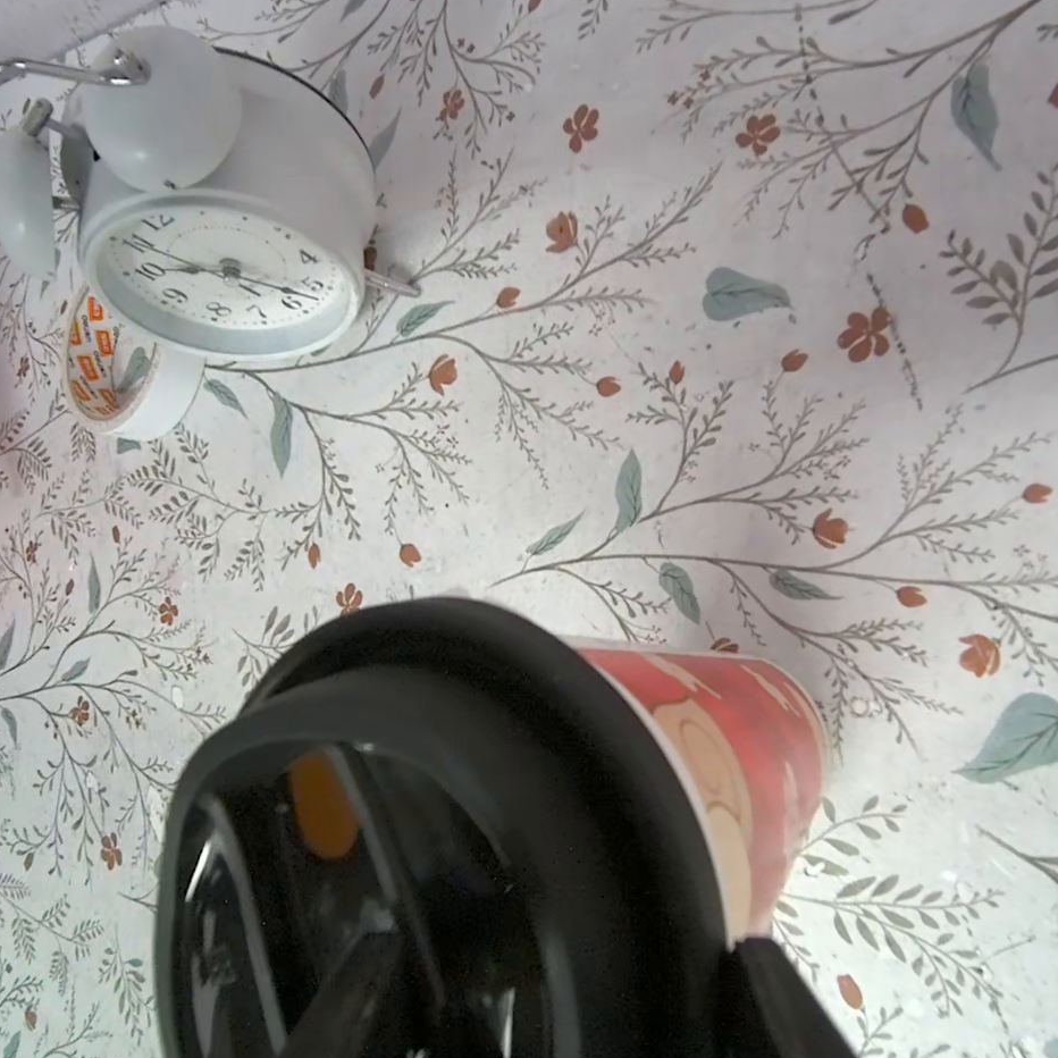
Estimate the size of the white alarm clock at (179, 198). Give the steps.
Real size ≈ 13.1 cm
Endpoints: (11, 257), (358, 136)
Apparent size = √((358 − 11)² + (257 − 136)²) = 367 px
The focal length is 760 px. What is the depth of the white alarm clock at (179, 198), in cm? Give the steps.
Distance = focal length × real size / apparent size = 760 × 13.1 / 367 = 27.1 cm
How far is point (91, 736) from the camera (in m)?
0.431
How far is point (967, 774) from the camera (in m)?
0.228
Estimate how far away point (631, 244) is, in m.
0.295
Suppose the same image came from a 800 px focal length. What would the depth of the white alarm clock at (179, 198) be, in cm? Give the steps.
Distance = focal length × real size / apparent size = 800 × 13.1 / 367 = 28.6 cm
